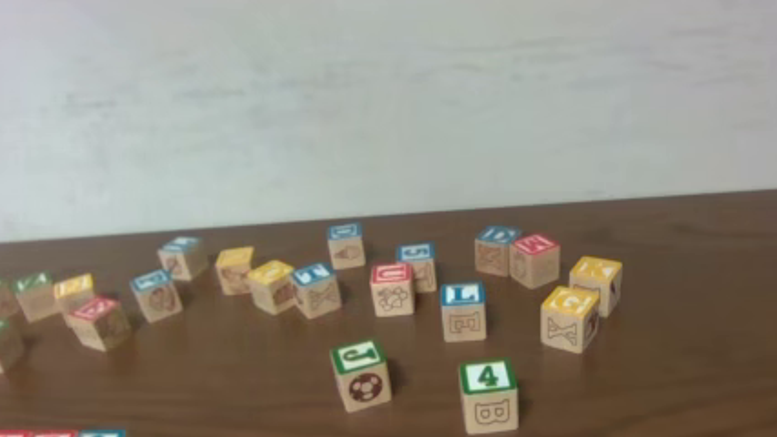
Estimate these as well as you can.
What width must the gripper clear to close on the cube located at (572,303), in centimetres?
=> Maybe 3.6 centimetres.
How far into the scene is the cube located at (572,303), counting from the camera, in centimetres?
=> That's 38.8 centimetres.
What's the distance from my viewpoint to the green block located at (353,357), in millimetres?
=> I'd estimate 366 millimetres.
